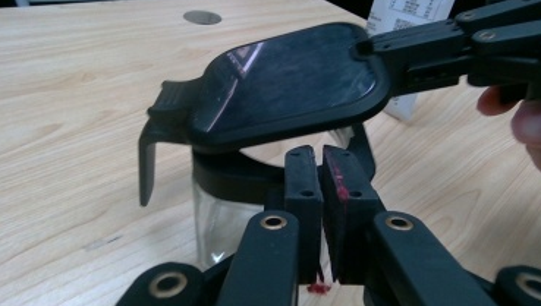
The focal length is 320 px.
Q1. What is the distance between the camera and the jar at pixel (x=217, y=214)?
A1. approx. 0.137 meters

Q2. In this picture, how far from the camera is point (x=384, y=303)?
A2. approx. 0.068 meters

Q3. How long would a straight line from the lid at pixel (x=291, y=82) to the jar at pixel (x=217, y=214) be?
A3. approx. 0.063 meters

